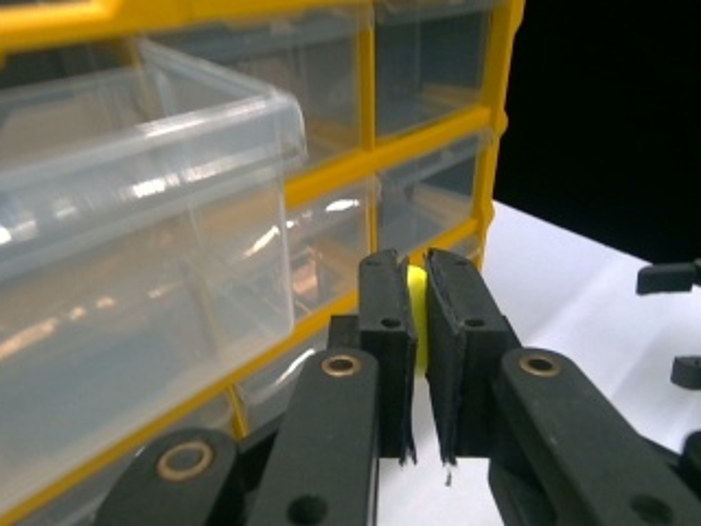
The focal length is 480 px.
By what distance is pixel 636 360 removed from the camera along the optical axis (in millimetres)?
423

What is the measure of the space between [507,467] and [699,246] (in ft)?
4.213

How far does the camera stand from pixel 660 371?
1.348 feet

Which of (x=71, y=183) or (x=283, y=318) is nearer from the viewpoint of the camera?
(x=71, y=183)

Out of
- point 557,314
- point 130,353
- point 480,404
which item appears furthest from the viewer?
point 557,314

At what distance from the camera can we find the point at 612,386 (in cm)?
40.1

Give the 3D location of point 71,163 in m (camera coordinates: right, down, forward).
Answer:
(-0.049, -0.018, 0.085)

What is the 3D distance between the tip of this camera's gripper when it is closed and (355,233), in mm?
194

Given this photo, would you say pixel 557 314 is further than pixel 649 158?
No

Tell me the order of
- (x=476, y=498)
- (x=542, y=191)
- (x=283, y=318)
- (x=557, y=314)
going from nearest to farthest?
(x=283, y=318), (x=476, y=498), (x=557, y=314), (x=542, y=191)

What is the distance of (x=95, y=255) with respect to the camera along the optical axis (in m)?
0.103

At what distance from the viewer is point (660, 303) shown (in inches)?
19.01

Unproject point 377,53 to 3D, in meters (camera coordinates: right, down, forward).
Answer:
(0.015, -0.114, 0.259)

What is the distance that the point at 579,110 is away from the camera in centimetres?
118.6

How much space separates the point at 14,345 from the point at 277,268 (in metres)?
0.067

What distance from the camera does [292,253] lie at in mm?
276

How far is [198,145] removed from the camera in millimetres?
99

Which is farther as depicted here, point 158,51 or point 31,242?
point 158,51

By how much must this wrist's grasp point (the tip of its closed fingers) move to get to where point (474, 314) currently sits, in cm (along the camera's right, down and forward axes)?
(0.8, 0.1, -3.2)

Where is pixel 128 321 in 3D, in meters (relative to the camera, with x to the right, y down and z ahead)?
(-0.054, 0.014, 0.118)

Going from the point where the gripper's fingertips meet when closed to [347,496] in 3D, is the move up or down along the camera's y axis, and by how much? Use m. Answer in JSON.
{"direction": "down", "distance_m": 0.017}

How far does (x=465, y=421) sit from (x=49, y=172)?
8.4 centimetres

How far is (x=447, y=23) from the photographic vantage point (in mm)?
293

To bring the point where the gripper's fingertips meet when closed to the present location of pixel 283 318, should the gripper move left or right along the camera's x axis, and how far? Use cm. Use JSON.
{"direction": "left", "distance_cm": 3.5}

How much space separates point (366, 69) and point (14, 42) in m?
0.160

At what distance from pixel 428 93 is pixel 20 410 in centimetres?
27.2
